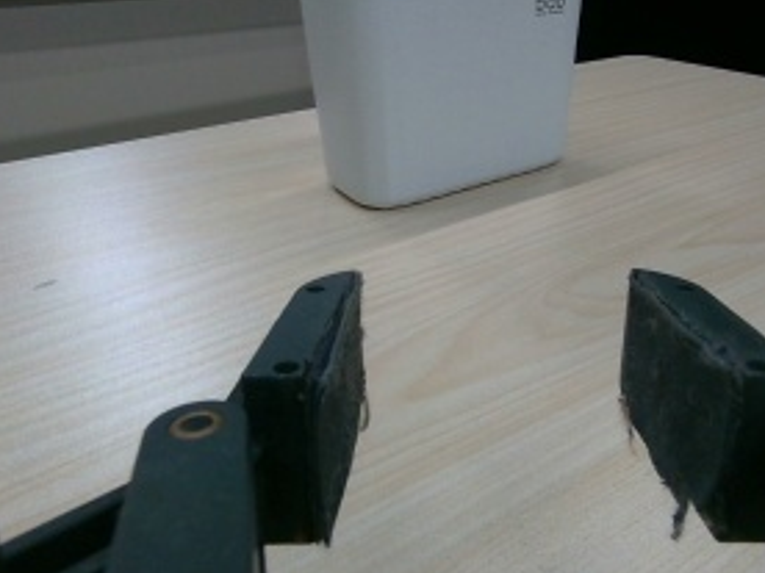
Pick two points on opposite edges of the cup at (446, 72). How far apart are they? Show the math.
True size ≈ 14.6 cm
Opposite edges: (313, 94), (576, 51)
Size in pixels = √((576 - 313)² + (94 - 51)²) = 266 px
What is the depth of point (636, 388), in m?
0.100
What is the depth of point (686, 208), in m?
0.316
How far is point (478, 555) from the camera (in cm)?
14.5
